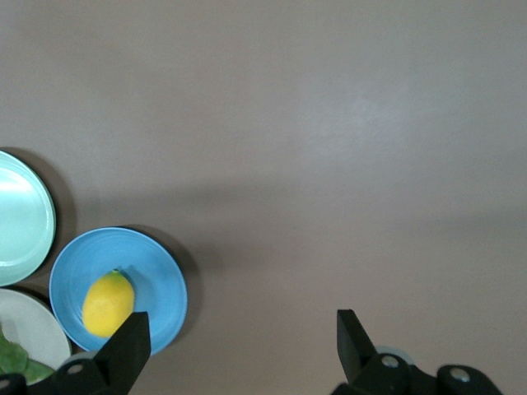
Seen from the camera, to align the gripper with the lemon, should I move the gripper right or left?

left

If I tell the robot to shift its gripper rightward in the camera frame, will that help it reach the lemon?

no

